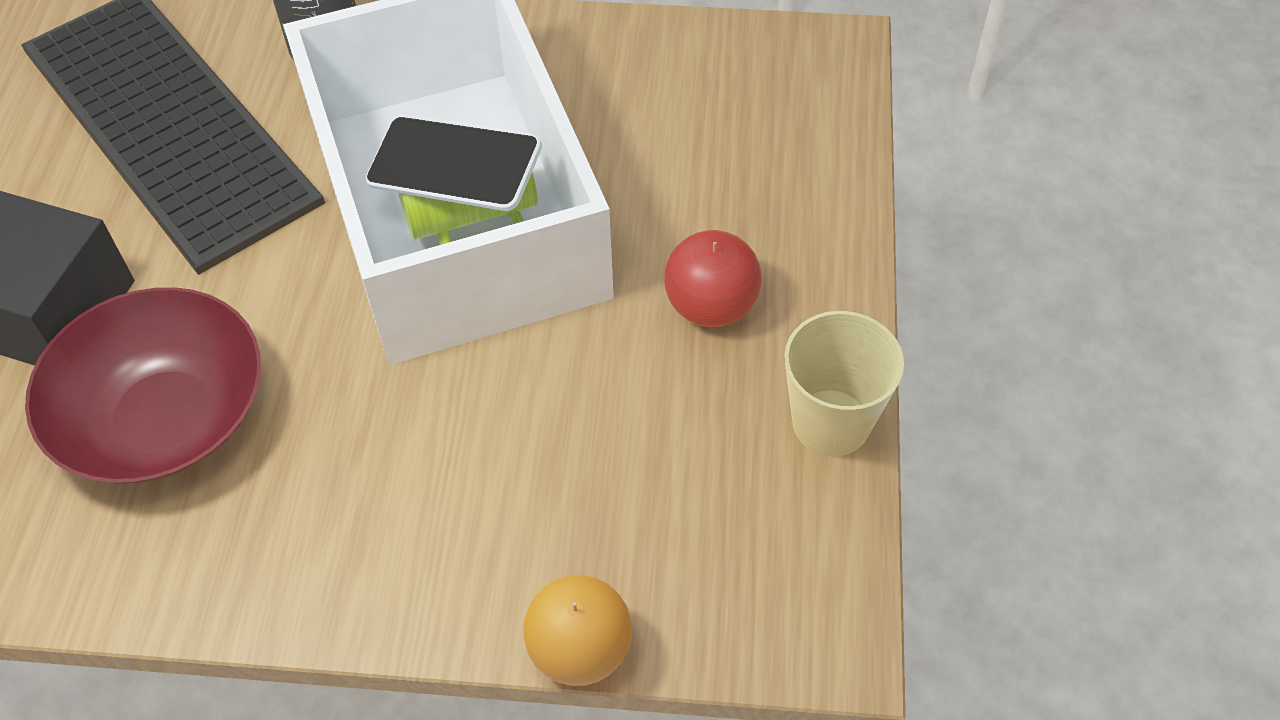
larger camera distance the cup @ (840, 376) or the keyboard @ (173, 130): keyboard
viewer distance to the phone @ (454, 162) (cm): 112.4
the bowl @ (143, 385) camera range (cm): 113.1
